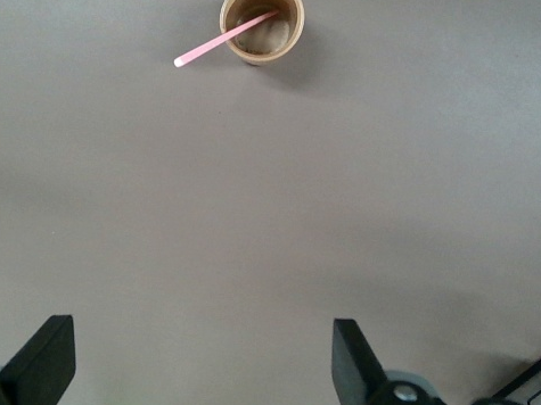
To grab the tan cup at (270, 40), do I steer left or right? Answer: With respect to the fingers, the tan cup at (270, 40) is located on the right.
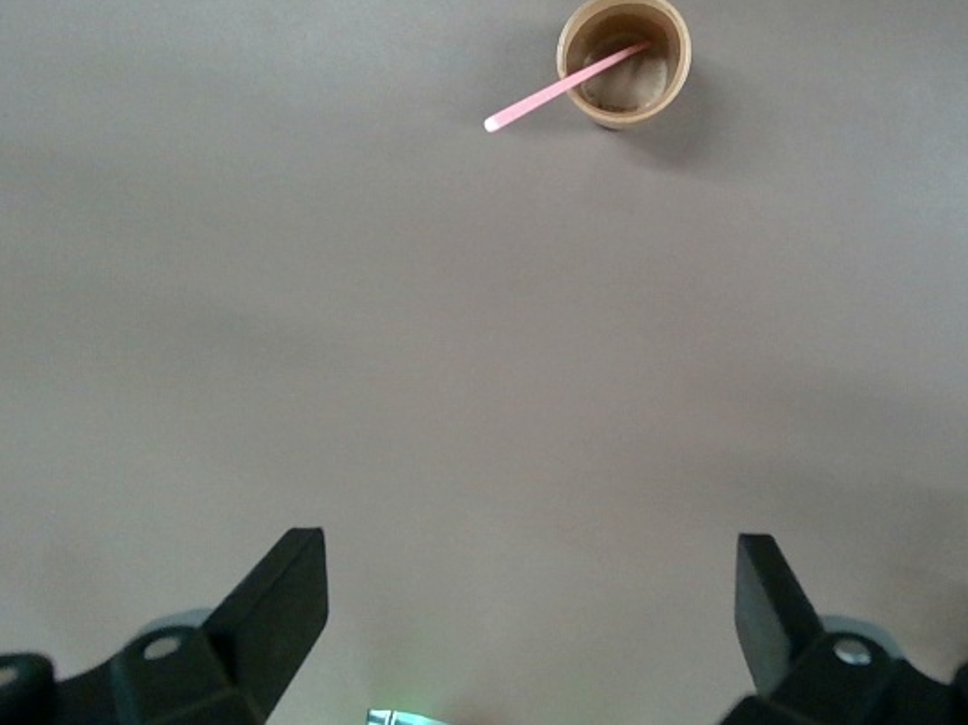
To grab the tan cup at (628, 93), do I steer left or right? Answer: With respect to the fingers, the tan cup at (628, 93) is located on the right.
